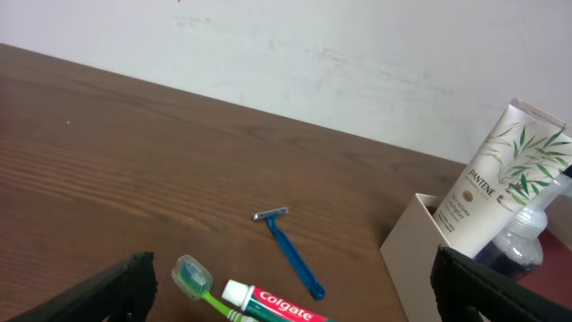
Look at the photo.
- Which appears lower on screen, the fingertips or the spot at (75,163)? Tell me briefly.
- The fingertips are lower in the image.
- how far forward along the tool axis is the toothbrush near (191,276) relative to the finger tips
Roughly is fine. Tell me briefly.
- Roughly 107 millimetres ahead of the tips.
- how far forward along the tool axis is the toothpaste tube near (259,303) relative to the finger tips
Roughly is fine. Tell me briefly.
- Roughly 94 millimetres ahead of the tips.
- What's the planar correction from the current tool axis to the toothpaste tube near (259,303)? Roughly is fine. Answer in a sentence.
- It's 23 millimetres to the left and 141 millimetres down in the gripper's frame.
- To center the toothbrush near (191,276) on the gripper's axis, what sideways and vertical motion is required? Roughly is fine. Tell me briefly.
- Approximately 81 millimetres to the left and 124 millimetres down.
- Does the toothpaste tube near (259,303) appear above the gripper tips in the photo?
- No.
